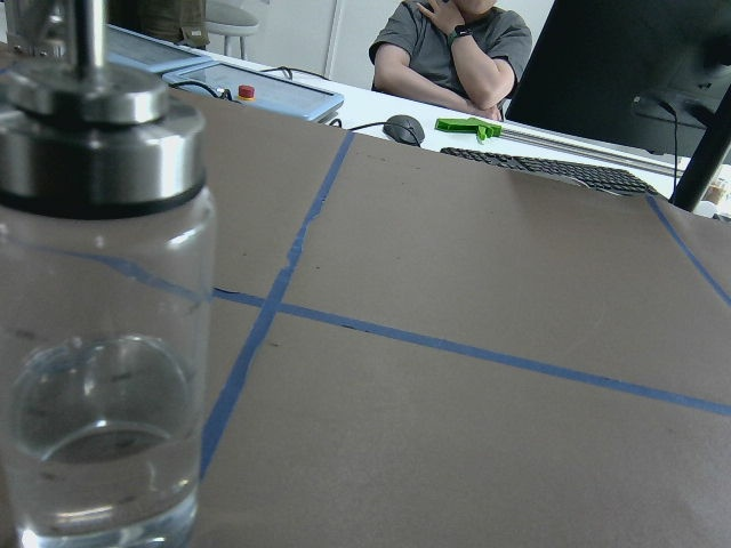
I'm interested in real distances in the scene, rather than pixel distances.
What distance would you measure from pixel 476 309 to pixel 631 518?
170mm

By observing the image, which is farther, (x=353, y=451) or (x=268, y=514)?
(x=353, y=451)

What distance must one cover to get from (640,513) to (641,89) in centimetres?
67.3

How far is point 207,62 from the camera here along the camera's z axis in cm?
110.6

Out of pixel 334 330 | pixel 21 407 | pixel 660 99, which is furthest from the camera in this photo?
pixel 660 99

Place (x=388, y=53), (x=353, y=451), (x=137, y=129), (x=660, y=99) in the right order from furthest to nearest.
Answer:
1. (x=388, y=53)
2. (x=660, y=99)
3. (x=353, y=451)
4. (x=137, y=129)

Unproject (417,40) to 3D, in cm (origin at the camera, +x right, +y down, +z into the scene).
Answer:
(14.8, -67.9, 154.7)

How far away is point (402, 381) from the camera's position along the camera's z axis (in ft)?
1.028

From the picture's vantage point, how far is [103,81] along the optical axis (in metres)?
0.121

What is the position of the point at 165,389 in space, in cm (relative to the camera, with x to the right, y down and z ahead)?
(-6.2, 3.6, 16.4)

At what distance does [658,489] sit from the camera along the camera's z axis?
28.6 cm

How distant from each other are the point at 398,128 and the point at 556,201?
470mm

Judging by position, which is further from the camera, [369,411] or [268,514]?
[369,411]

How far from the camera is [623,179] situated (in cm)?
106.3

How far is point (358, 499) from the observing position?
24.1 centimetres

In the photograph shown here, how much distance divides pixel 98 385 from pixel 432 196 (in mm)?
454

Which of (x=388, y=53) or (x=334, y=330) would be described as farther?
(x=388, y=53)

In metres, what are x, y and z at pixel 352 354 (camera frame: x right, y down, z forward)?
(-0.009, 0.051, 0.324)

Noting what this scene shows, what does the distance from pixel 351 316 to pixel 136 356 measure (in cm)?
21.1

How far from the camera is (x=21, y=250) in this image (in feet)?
0.409

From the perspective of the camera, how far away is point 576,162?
1.096 meters

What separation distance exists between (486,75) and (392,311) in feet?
4.065

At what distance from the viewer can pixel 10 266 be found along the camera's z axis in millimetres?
127
